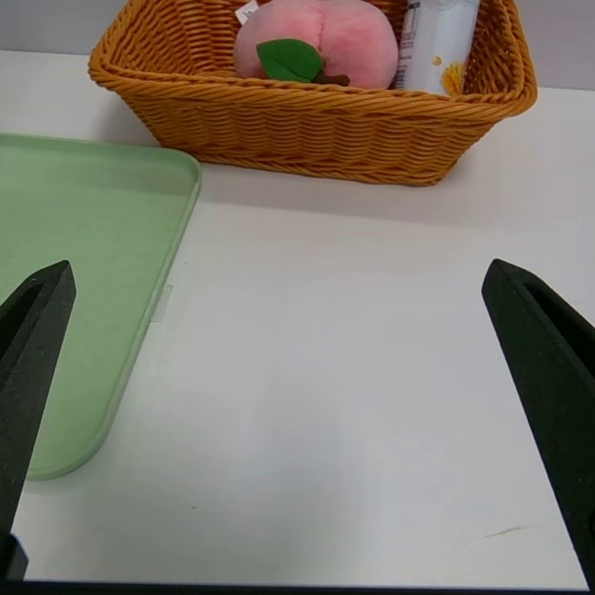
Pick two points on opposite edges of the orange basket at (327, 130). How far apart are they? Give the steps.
Actual size ≈ 26.2 cm
Opposite edges: (116, 92), (536, 92)
Apparent size = 536 − 116 = 420 px
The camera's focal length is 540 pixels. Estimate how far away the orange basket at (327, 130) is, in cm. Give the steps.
Distance = focal length × actual size / apparent size = 540 × 26.2 / 420 = 33.7 cm
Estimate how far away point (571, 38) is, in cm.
45.8
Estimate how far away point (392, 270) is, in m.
0.35
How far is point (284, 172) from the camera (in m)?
0.42
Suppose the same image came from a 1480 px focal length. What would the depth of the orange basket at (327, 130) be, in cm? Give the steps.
Distance = focal length × actual size / apparent size = 1480 × 26.2 / 420 = 92.3 cm
